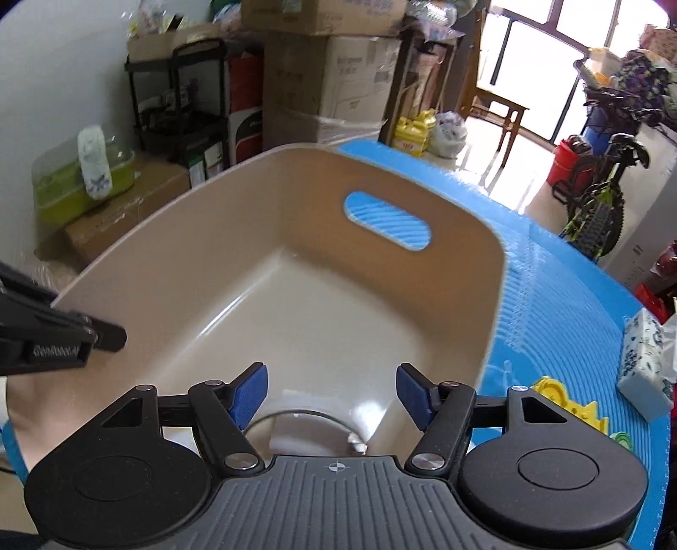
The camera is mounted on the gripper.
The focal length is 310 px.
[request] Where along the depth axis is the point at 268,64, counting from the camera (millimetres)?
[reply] 750 mm
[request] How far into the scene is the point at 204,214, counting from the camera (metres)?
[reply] 0.21 m
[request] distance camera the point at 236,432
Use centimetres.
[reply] 7 cm
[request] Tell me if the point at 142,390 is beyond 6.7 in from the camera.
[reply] no
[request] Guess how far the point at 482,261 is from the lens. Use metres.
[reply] 0.21 m
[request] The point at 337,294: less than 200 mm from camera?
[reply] no
